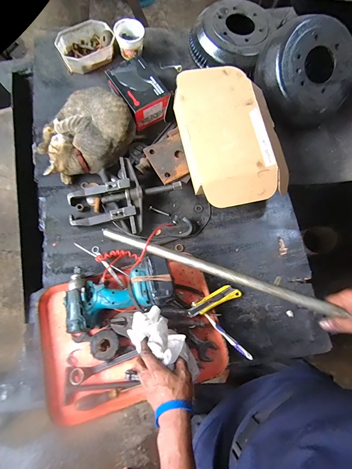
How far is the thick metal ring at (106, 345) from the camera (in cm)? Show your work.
Edge pixels: (104, 329), (104, 361)
True size across the line of sight: about 7.3 cm
Size in pixels = 361 - 329 = 32 px
Focal length: about 250 px
Distance = focal length * true size / size in pixels = 250 * 7.3 / 32 = 57.0 cm
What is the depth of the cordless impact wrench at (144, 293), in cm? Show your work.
Edge pixels: (64, 304), (173, 286)
True size across the line of sight: about 24.6 cm
Size in pixels = sqrt((173 - 64)^2 + (304 - 286)^2) = 110 px
Distance = focal length * true size / size in pixels = 250 * 24.6 / 110 = 55.9 cm
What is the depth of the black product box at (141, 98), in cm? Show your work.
Edge pixels: (123, 61), (160, 121)
True size across the line of sight: about 21.4 cm
Size in pixels = sqrt((160 - 123)^2 + (121 - 61)^2) = 70 px
Distance = focal length * true size / size in pixels = 250 * 21.4 / 70 = 76.4 cm
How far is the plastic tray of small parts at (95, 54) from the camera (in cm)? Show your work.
Edge pixels: (60, 56), (114, 35)
True size across the line of sight: about 19.0 cm
Size in pixels = sqrt((114 - 60)^2 + (56 - 35)^2) = 58 px
Distance = focal length * true size / size in pixels = 250 * 19.0 / 58 = 81.9 cm
